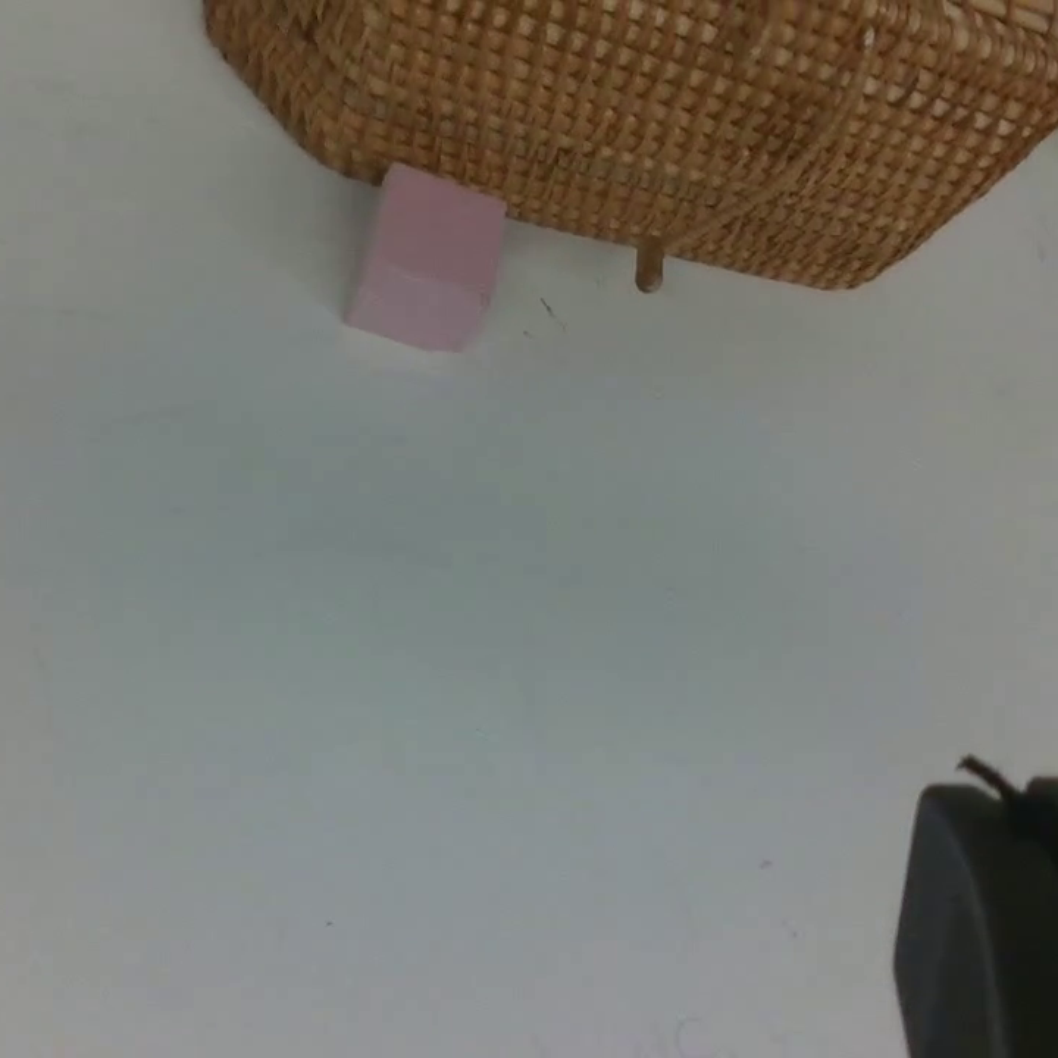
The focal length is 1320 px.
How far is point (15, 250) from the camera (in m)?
0.372
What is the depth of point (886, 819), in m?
0.404
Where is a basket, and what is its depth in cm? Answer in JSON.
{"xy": [760, 137], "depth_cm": 37.2}
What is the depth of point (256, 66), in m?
0.394
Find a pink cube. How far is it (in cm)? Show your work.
Position in the image: (426, 281)
Edge pixels: (408, 344), (453, 183)
Apparent size = √((453 − 408)² + (344 − 183)²) = 167 px
Actual size ≈ 4.8 cm
Depth = focal length × actual size / apparent size = 1320 × 4.8 / 167 = 37.9 cm
